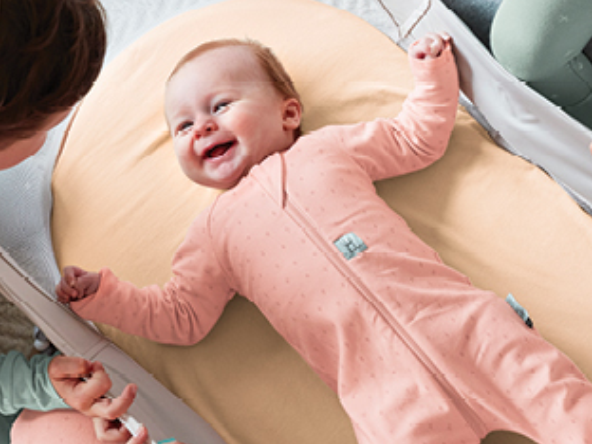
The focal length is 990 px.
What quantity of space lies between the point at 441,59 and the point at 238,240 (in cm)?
27

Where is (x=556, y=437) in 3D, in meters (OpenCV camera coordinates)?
(0.24, 0.20, 0.90)

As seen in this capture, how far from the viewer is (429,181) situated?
3.52 feet

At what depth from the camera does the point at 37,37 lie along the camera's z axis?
72 centimetres

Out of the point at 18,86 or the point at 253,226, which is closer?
the point at 18,86

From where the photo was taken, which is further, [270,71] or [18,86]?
[270,71]

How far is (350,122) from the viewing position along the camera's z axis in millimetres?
1088

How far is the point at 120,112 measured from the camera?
111 centimetres

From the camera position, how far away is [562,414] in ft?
2.93

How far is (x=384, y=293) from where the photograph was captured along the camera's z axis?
96cm

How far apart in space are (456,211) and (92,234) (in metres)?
0.39

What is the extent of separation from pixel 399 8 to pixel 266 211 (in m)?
0.26

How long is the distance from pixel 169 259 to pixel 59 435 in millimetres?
208

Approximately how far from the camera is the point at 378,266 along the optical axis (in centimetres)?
97

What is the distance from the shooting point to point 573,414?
2.93 ft

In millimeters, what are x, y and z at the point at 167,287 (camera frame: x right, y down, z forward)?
(-126, 65, 1022)

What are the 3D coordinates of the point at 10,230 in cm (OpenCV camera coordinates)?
(-29, 1, 107)

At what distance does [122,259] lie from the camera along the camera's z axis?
109 centimetres

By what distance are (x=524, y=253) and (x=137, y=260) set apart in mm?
410

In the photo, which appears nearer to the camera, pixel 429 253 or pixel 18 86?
pixel 18 86

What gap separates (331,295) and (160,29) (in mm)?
372
